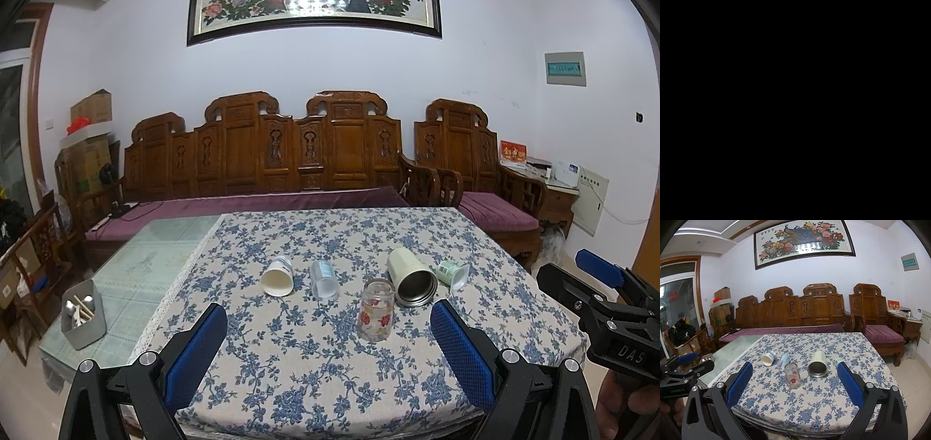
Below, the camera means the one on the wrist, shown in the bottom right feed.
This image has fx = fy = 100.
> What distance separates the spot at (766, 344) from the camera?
Estimated at 84.6 centimeters.
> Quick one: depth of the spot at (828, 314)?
Estimated at 149.3 centimeters.
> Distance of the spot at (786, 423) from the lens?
Roughly 25.6 centimeters.
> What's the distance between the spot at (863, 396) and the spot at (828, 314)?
Approximately 154.0 centimeters.
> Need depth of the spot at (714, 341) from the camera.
Approximately 156.0 centimeters.
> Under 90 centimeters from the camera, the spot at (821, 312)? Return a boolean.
False
